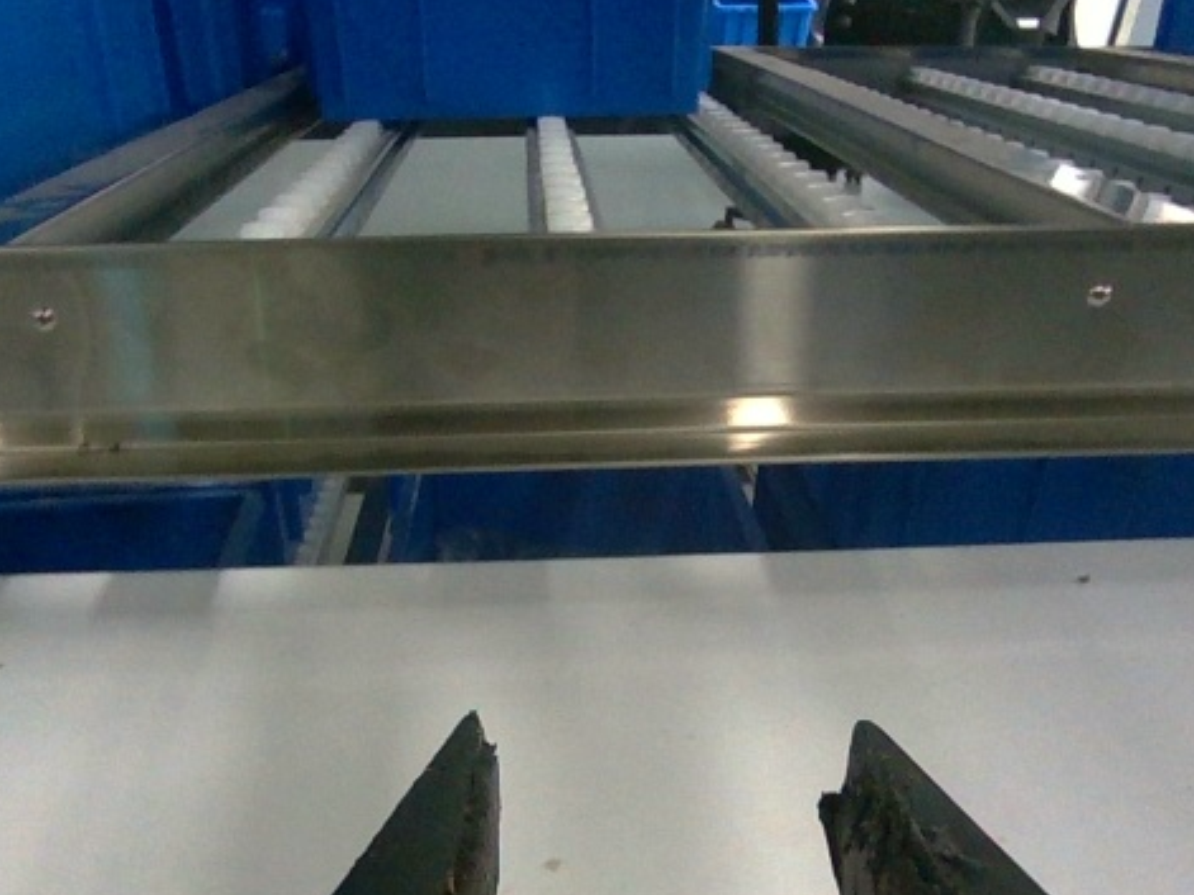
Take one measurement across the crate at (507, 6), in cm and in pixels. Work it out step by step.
Actual span ~ 31.8 cm
Edge pixels: (308, 6), (708, 6)
Span in the image = 708 - 308 = 400 px
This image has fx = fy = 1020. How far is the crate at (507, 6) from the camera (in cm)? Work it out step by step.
Distance from the camera = focal length * actual span / span in the image = 1020 * 31.8 / 400 = 81.1 cm
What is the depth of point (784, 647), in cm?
46.7
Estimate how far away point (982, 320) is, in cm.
40.7
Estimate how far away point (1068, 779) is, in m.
0.409
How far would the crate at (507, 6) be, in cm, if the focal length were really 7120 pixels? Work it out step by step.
Distance from the camera = focal length * actual span / span in the image = 7120 * 31.8 / 400 = 566.0 cm
